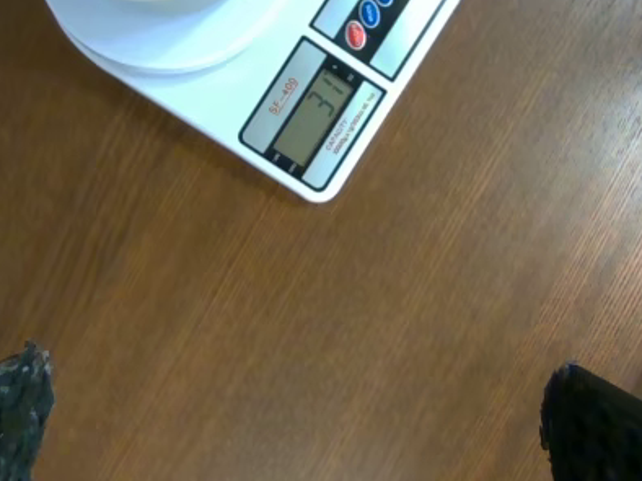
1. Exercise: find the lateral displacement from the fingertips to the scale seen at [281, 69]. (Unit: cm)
Roughly 1.3 centimetres to the left.
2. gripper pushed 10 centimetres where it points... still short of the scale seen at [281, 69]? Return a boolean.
true
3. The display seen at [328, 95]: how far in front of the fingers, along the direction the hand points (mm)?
About 217 millimetres, forward only.
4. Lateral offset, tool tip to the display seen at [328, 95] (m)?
Looks like 0.013 metres to the right.
